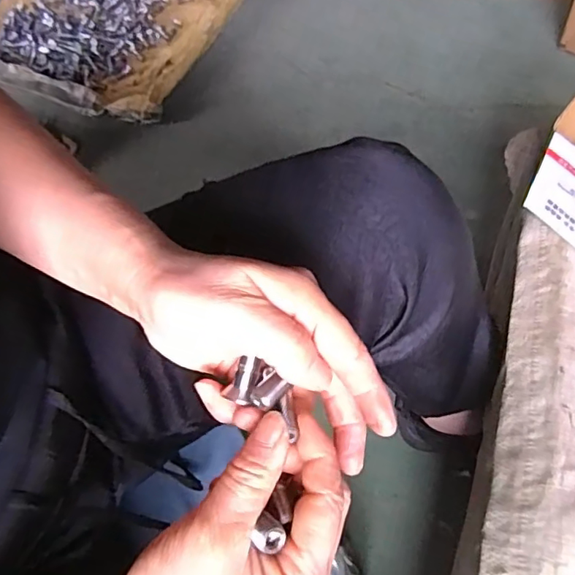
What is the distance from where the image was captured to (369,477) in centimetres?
63.4

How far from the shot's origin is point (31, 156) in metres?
0.285

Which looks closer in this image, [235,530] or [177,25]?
[235,530]

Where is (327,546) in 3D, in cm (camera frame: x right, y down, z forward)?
(1.7, 10.4, 21.0)

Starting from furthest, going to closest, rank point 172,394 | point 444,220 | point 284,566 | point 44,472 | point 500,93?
point 500,93, point 172,394, point 44,472, point 444,220, point 284,566

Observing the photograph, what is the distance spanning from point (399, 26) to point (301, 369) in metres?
1.043

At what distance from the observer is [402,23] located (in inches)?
42.57

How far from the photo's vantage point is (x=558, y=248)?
1.322 feet

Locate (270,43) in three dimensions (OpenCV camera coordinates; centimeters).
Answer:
(-2.7, -49.0, 108.8)

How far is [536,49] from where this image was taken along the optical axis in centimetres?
97.6

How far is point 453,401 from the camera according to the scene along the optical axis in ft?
1.518

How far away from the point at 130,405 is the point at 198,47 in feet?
2.893

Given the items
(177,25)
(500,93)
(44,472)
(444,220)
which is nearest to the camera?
(444,220)

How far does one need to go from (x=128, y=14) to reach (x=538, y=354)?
44.41 inches

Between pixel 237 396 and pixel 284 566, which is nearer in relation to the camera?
pixel 284 566

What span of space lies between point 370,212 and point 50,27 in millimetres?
1148

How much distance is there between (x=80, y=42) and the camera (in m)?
1.130

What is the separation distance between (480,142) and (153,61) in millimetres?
650

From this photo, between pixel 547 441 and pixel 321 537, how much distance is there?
0.202 meters

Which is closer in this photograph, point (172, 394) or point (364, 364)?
point (364, 364)

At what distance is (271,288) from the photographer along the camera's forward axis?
23.3cm

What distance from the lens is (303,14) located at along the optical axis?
44.98 inches

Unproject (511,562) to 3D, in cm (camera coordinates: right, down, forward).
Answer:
(13.8, 16.8, 30.8)
